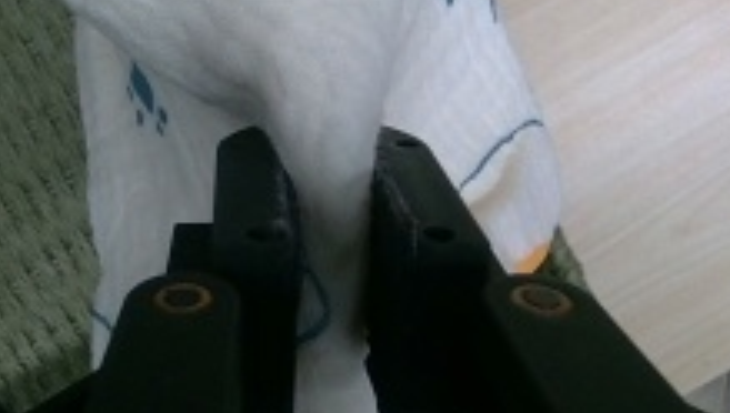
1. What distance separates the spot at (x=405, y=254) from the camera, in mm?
~80 millimeters.
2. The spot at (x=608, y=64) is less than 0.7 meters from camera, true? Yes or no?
Yes.
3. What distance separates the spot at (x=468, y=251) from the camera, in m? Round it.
~0.08 meters.
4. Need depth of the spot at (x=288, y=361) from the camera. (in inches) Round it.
~3 inches.
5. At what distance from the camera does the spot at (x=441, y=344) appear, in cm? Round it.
~8 centimeters.
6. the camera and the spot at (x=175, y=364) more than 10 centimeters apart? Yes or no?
No.
